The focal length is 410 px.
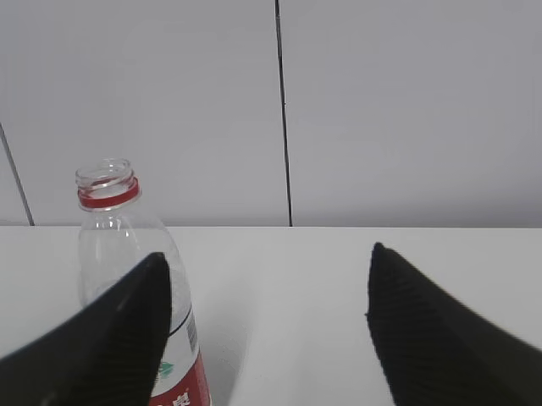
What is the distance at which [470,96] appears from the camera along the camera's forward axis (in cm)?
50.5

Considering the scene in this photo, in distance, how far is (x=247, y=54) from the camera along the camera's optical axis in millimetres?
504

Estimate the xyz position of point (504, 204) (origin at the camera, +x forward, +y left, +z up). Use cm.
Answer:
(56.6, -31.2, -2.3)

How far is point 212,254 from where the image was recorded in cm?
54.5

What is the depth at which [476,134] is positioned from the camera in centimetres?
52.5

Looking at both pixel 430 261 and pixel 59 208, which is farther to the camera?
pixel 59 208

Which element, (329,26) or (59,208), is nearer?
(329,26)

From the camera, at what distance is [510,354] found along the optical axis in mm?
70

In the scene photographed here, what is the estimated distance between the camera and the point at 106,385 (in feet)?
0.246

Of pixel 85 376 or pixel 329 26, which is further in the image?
pixel 329 26

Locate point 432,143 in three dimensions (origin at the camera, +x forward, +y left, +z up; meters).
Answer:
(0.535, -0.204, 0.057)

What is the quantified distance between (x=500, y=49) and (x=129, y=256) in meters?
0.463

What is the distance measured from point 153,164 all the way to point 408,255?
36.3 centimetres

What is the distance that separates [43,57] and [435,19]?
1.575ft

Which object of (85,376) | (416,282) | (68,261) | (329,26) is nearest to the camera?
(85,376)

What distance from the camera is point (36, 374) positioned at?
66 mm

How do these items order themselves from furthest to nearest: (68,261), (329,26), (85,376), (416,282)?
(68,261), (329,26), (416,282), (85,376)

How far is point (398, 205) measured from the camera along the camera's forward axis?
57.8cm

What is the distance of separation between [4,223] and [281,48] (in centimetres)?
52.5

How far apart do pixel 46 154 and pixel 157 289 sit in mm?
584

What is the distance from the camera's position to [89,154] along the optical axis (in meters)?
0.595

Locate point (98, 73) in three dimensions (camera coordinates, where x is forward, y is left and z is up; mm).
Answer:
(538, 224, 147)

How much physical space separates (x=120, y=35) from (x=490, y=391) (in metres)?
0.541
